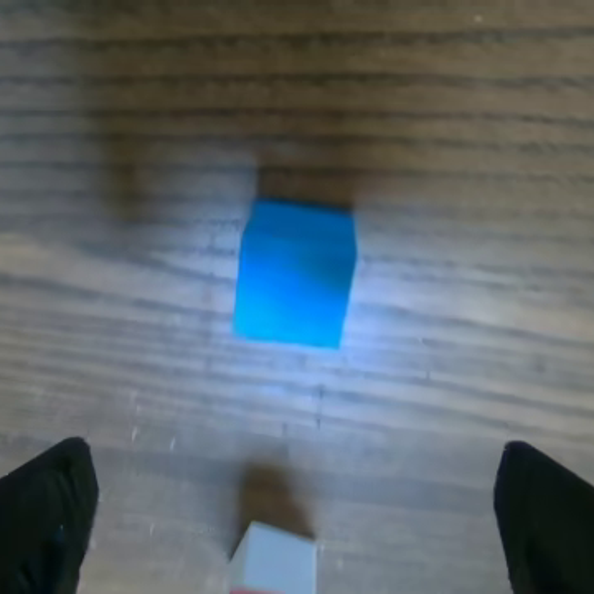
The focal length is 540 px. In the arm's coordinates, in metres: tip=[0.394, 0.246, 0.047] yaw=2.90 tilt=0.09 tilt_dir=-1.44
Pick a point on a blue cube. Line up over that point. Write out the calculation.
Blue cube: at (297, 271)
Where the gripper would land: (308, 319)
Gap right in the picture ≈ -0.002 m
Gap up in the picture ≈ 0.025 m
Picture right, in the arm's axes = (cos(yaw), sin(yaw)) = (cos(2.90), sin(2.90)) = (-0.971, 0.239)
Picture up, in the arm's axes = (-sin(yaw), cos(yaw)) = (-0.239, -0.971)
Move = gap right × picture right + gap up × picture up = -0.002 × (-0.971, 0.239) + 0.025 × (-0.239, -0.971) = (-0.004, -0.025) m
New position = tip + move = (0.394, 0.246) + (-0.004, -0.025) = (0.390, 0.221) m
Distance to move = √((-0.004)² + (-0.025)²) = 0.025 m
Lined up before moving (within 0.02 m)? 0.025 ≥ 0.02, so no
